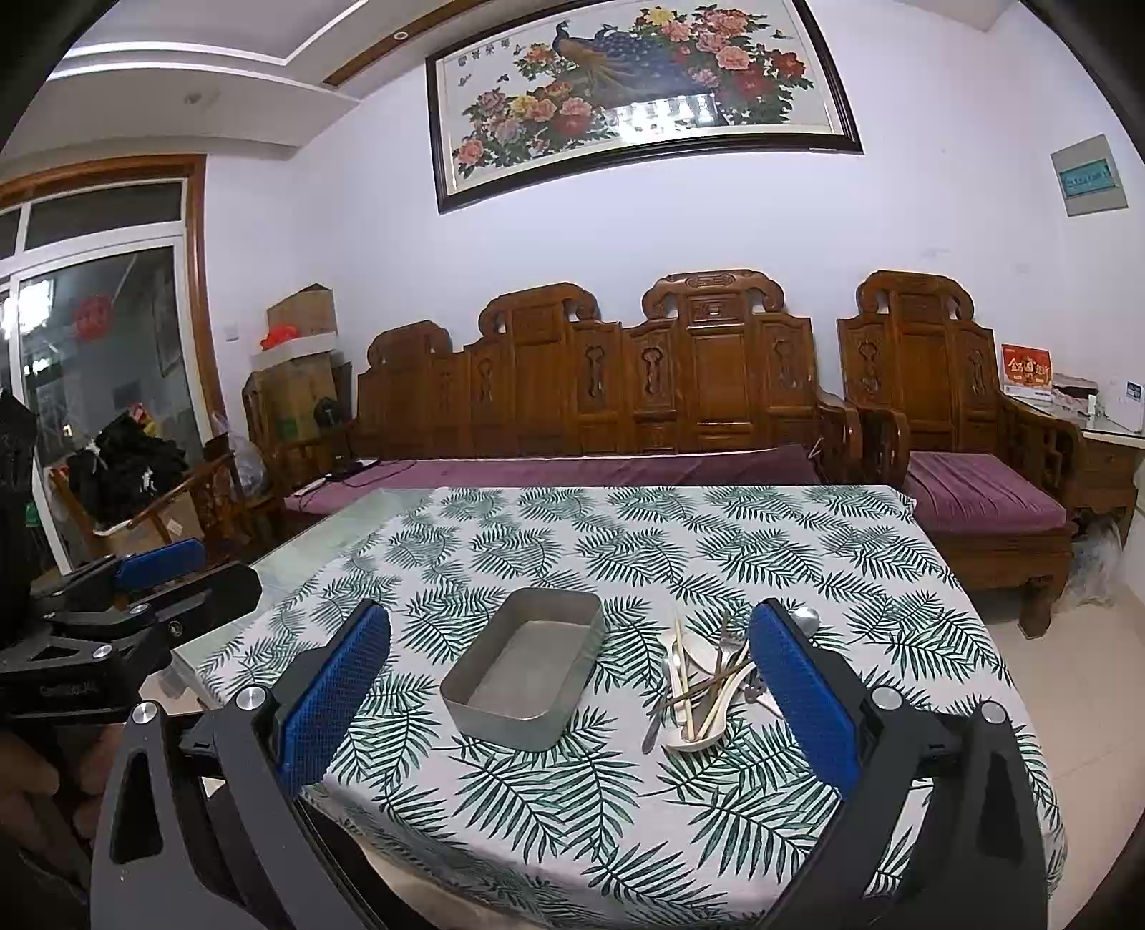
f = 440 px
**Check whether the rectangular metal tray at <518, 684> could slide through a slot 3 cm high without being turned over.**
no

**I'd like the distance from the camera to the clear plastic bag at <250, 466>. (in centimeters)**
about 171.2 cm

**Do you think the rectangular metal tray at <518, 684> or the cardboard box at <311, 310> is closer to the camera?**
the rectangular metal tray

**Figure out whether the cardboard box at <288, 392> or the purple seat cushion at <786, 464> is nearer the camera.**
the purple seat cushion

